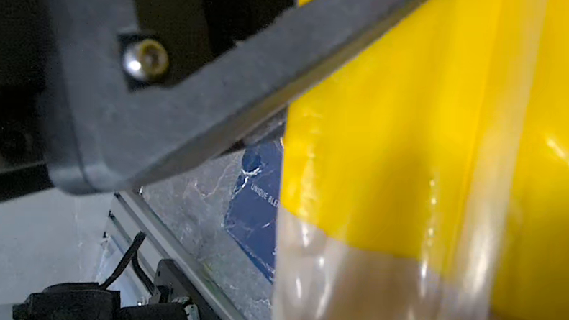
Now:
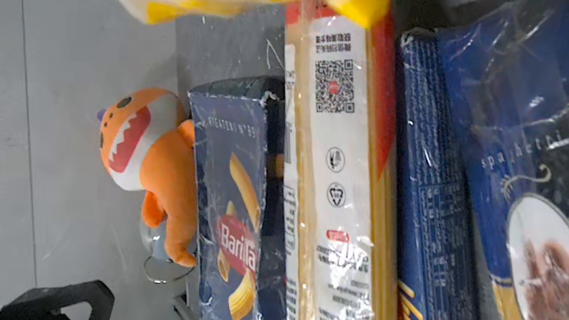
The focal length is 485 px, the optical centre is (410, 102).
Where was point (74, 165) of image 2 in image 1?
hidden
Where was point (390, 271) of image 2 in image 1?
out of view
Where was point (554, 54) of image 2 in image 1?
out of view
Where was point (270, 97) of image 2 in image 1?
out of view
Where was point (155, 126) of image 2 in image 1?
out of view
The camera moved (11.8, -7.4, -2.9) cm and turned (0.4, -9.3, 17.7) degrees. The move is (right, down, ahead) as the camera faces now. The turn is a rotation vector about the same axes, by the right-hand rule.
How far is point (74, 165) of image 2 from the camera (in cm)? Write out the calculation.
Same point in image 1: hidden, so can't triangulate
Depth ≈ 69.6 cm
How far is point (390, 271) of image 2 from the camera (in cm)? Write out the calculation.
Same point in image 1: out of view, so can't triangulate
Depth ≈ 22.0 cm
